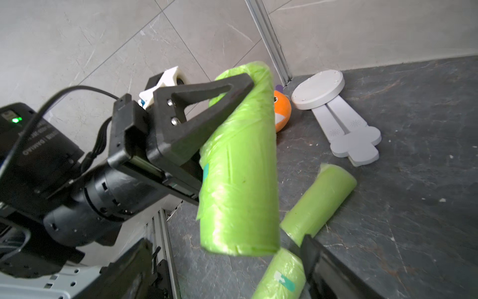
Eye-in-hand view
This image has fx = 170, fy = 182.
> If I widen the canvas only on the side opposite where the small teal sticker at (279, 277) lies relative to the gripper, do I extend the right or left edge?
Left.
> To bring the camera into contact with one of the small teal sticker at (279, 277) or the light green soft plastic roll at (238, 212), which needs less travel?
The light green soft plastic roll.
